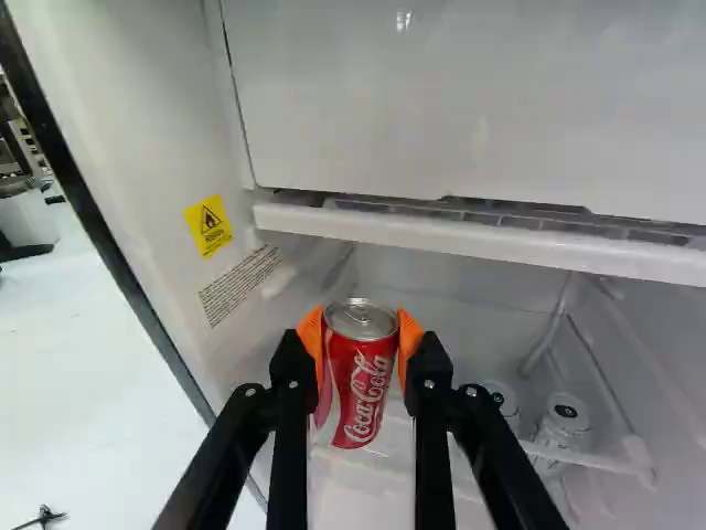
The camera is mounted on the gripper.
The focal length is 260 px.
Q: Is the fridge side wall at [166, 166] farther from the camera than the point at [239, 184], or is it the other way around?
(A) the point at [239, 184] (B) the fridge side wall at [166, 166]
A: A
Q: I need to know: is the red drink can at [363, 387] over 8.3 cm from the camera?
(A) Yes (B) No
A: A
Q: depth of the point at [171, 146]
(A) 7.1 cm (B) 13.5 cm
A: B
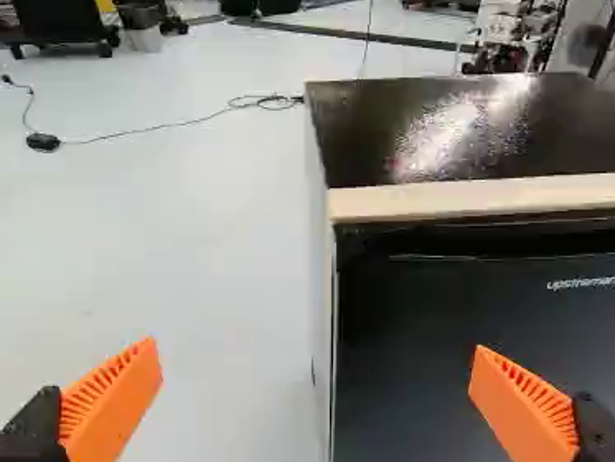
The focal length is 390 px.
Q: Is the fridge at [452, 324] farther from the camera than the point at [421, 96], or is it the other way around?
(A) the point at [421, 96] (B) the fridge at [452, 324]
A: A
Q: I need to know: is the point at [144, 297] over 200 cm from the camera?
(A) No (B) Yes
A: A
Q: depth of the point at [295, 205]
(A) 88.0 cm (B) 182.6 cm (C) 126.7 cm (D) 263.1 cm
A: B
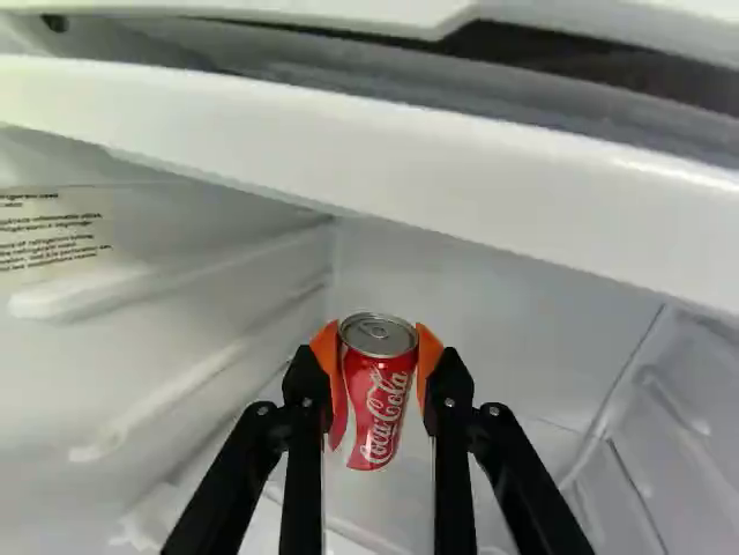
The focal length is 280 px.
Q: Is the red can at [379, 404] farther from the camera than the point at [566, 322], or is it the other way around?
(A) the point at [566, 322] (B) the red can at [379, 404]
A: A
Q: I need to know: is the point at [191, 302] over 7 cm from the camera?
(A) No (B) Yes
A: B
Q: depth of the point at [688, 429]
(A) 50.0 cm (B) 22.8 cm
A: B
